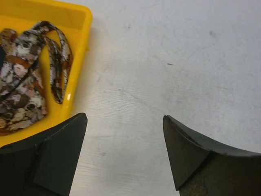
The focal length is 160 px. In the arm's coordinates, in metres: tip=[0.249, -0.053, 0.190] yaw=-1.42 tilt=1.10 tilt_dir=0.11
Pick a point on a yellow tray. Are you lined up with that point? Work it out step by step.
Yellow tray: at (78, 20)
Where the gripper would land if lowered vertically: (122, 127)
Offset right in the image ≈ -0.092 m
Offset up in the image ≈ 0.206 m
Image right, in the arm's axes = (cos(yaw), sin(yaw)) = (cos(-1.42), sin(-1.42)) = (0.150, -0.989)
Image up, in the arm's axes = (-sin(yaw), cos(yaw)) = (0.989, 0.150)
Move = offset right × image right + offset up × image up = -0.092 × (0.150, -0.989) + 0.206 × (0.989, 0.150) = (0.190, 0.122) m
Target = tip + move = (0.249, -0.053) + (0.190, 0.122) = (0.439, 0.069) m
Distance to move = √(0.190² + 0.122²) = 0.226 m
Lined up (within 0.02 m)? 0.226 ≥ 0.02, so no
